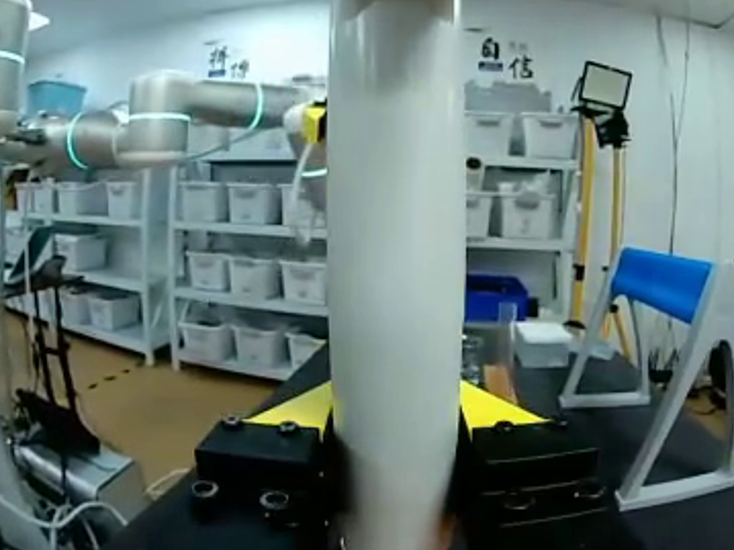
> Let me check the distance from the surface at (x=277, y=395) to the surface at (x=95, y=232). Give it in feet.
11.1 feet
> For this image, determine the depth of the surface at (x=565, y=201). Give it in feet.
7.7 feet
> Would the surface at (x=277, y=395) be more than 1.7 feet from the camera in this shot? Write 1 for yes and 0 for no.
1
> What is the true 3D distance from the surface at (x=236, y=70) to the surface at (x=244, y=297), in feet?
5.5 feet
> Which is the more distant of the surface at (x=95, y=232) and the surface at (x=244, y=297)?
The surface at (x=95, y=232)
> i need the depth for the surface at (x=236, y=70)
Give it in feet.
9.3 feet
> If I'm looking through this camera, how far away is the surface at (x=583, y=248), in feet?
6.3 feet
